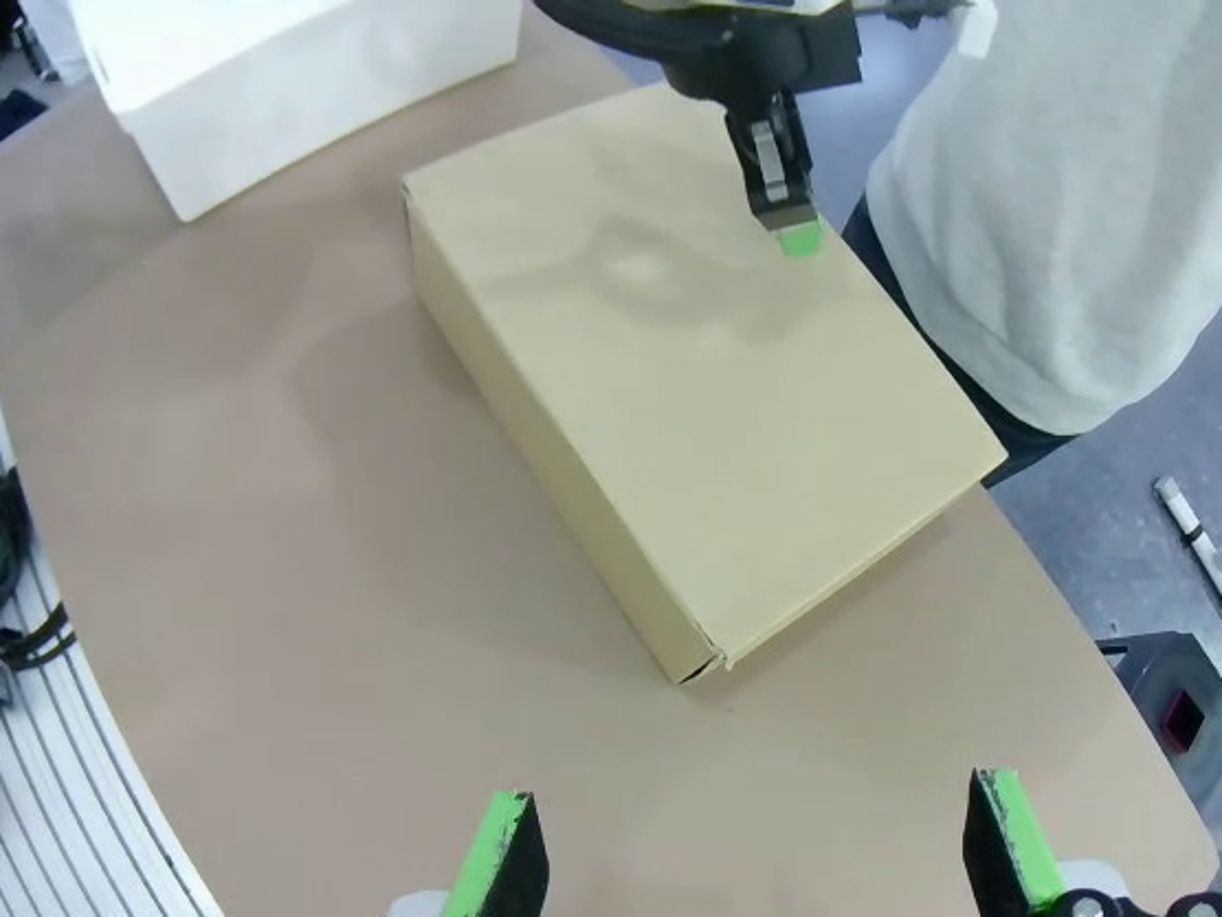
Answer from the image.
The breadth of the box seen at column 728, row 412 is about 23.1 cm.
